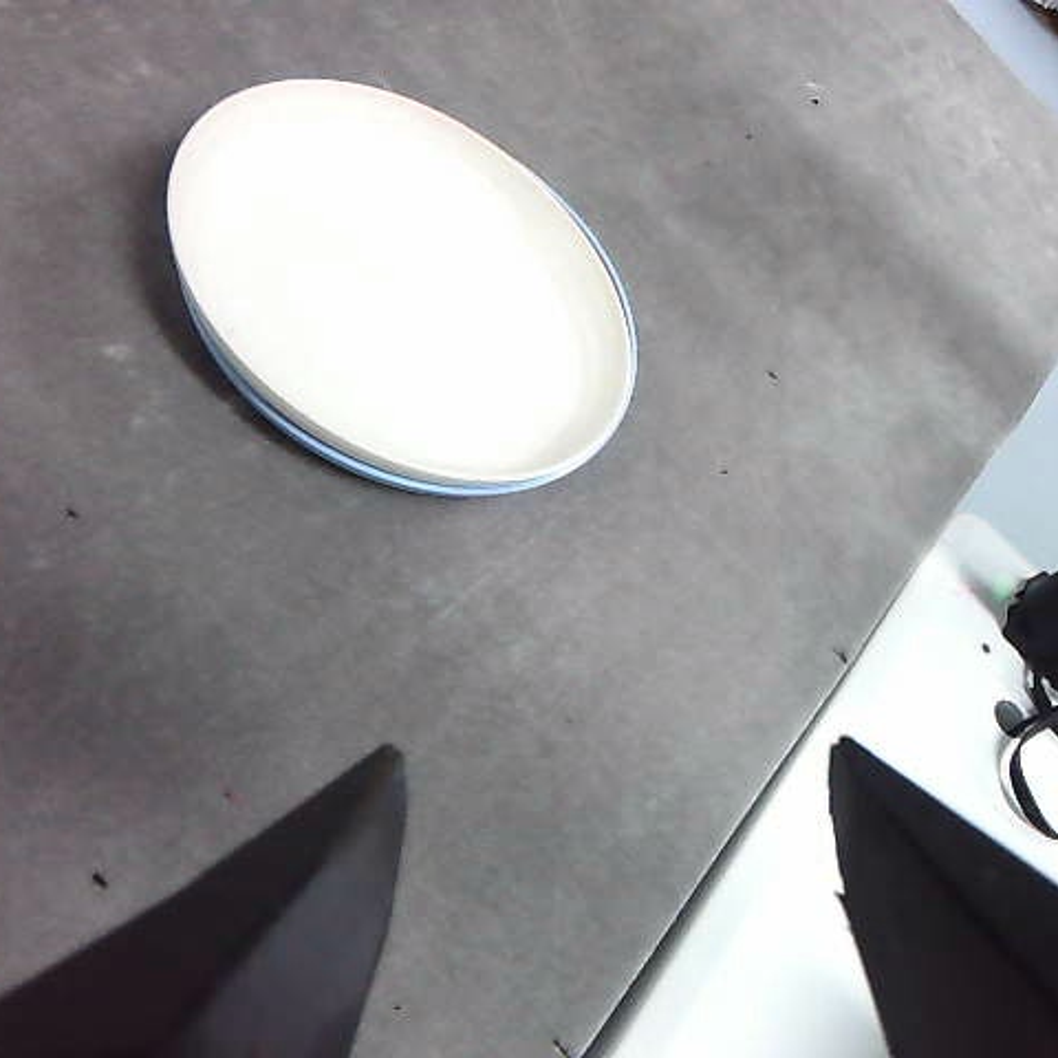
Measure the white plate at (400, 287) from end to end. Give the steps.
True size ≈ 20.6 cm
Opposite edges: (186, 139), (609, 435)
Apparent size = sqrt((609 - 186)^2 + (435 - 139)^2) = 516 px
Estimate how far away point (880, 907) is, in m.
0.102
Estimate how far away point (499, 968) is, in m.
0.344
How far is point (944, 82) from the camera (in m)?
0.798
